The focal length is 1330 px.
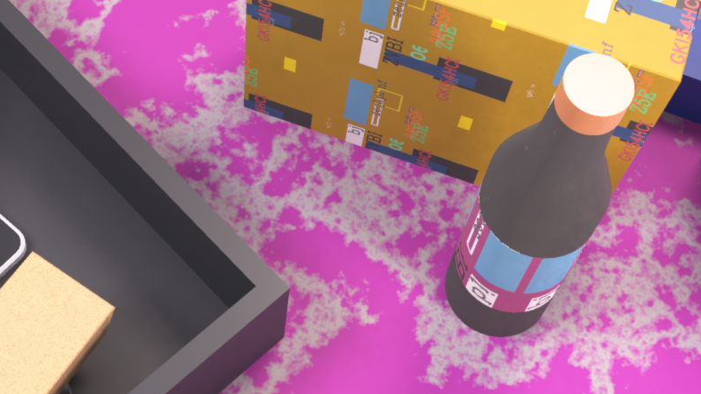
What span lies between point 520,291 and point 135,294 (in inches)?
8.41

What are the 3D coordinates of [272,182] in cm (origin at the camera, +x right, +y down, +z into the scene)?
(-4.6, -0.8, 77.7)

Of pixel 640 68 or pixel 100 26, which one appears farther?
pixel 100 26

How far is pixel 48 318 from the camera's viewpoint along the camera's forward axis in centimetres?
65.0

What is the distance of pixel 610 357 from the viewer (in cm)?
74.9

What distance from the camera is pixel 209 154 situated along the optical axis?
782mm

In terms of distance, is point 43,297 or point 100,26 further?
point 100,26

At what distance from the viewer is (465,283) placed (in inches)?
28.07

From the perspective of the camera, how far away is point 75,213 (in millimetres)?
755

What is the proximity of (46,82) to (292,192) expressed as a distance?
15.3cm

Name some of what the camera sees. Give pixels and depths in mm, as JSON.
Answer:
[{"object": "box", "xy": [457, 52], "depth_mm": 672}, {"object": "bottle", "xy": [539, 203], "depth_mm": 610}]

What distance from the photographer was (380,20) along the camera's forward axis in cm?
66.9

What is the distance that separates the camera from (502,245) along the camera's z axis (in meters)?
0.65

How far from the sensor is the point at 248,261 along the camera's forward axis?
26.53 inches

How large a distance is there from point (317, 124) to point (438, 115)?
87mm

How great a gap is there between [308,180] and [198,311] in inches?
4.08

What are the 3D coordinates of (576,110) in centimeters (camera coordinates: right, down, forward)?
(9.3, -3.6, 55.0)
